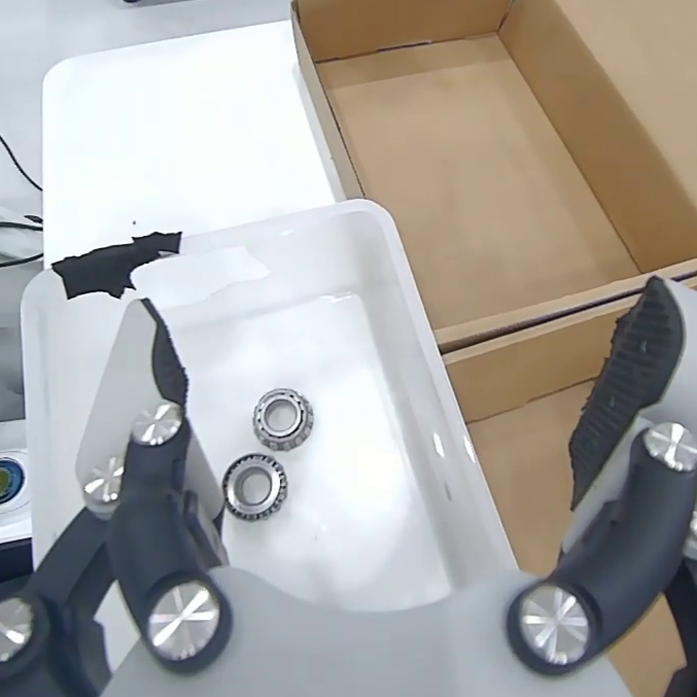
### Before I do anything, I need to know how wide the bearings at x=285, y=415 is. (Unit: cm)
I'd put it at 3.6 centimeters.

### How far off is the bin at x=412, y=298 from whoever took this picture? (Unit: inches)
Looks like 10.1 inches.

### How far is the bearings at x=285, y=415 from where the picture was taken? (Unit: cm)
31.1 centimeters, roughly.

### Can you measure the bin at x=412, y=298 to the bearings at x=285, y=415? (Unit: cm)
The distance is about 12.2 centimeters.

